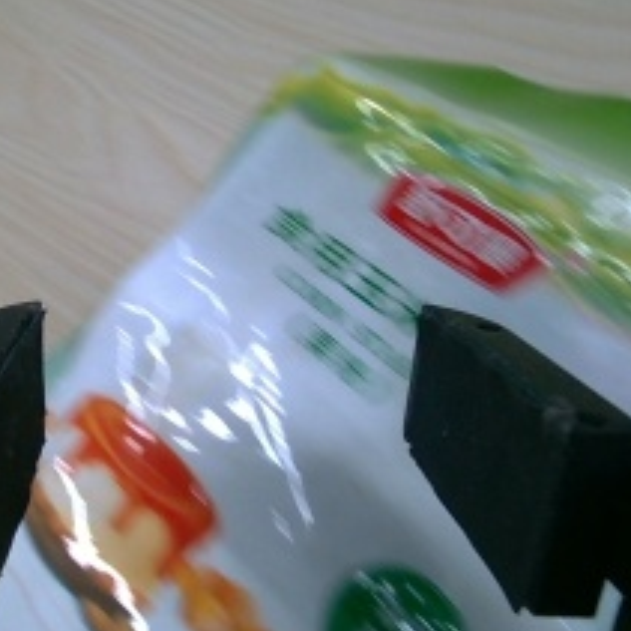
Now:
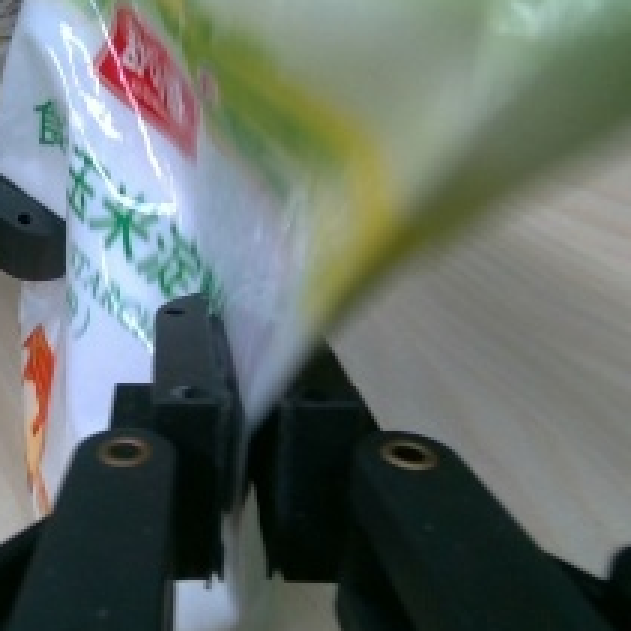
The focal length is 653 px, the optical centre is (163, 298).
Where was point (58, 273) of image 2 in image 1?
moved
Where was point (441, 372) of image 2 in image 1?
[157, 118]
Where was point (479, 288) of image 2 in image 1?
[188, 38]
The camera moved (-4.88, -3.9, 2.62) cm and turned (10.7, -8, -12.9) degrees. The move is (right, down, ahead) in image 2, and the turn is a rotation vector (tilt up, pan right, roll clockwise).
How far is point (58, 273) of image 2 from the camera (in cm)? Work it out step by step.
Same point in image 1: it moved, so can't triangulate
Depth by eye ≈ 16.2 cm
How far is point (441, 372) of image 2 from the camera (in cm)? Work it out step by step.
Same point in image 1: (157, 118)
Lens distortion: small
Corrected for the turn = (157, 118) rotated by (-10.7, 8, 12.9) degrees = (273, 255)
Disparity in x = 273 - 441 = -168 px
Pixels from centre = 273 - 163 = 110 px
Depth = (focal length × move right - pixels from centre × move ahead) / disparity = (653 × (-4.88) - 110 × 2.62) / (-168) = (-3186.64 - 288.2) / (-168) = -3474.84 / (-168) = 20.7 cm
